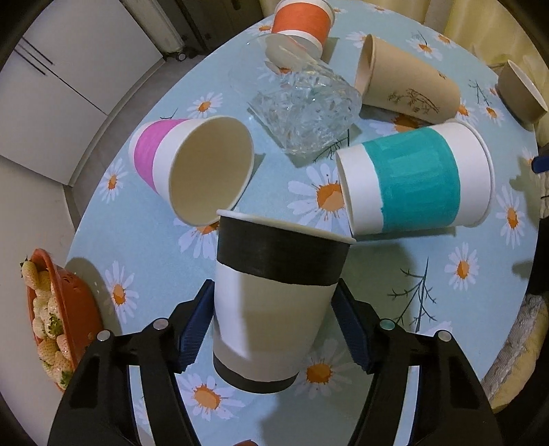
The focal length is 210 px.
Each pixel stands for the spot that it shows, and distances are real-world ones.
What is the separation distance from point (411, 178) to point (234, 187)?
0.390 feet

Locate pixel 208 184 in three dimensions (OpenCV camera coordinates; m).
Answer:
(-0.043, -0.029, 0.129)

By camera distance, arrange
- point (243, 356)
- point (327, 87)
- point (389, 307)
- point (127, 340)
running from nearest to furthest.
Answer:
point (127, 340)
point (243, 356)
point (327, 87)
point (389, 307)

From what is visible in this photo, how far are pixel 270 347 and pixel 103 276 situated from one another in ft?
0.70

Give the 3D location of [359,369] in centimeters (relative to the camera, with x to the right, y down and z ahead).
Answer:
(6.3, 10.4, 12.4)

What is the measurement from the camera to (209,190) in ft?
0.44

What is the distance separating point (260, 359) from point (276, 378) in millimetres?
16

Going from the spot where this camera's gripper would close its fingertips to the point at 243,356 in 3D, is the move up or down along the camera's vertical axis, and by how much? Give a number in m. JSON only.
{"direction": "down", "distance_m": 0.025}

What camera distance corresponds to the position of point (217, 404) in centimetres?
13.5

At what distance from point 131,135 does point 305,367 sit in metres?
0.31

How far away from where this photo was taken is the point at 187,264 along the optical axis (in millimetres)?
161

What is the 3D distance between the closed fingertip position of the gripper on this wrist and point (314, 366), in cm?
7.2

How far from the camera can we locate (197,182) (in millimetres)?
120

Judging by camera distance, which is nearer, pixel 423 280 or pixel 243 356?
pixel 243 356

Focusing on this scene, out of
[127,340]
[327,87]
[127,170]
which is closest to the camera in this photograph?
[127,340]

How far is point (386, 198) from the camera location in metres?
0.09

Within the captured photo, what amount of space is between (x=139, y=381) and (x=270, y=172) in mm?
255

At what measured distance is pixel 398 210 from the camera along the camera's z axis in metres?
0.10

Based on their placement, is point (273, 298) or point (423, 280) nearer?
point (273, 298)

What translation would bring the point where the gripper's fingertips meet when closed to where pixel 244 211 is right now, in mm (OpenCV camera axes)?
(-24, -48, 30)

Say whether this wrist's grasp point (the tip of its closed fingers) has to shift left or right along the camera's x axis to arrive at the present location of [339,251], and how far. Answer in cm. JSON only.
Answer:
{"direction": "right", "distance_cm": 2.8}

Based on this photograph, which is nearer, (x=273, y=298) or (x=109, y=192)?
(x=273, y=298)

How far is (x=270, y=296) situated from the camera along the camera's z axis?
82 millimetres

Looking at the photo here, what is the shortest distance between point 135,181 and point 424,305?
29.4 centimetres

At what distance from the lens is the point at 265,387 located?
86 mm

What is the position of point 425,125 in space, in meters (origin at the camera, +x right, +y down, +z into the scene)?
(0.142, -0.099, 0.146)

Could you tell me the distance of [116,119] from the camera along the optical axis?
865 millimetres
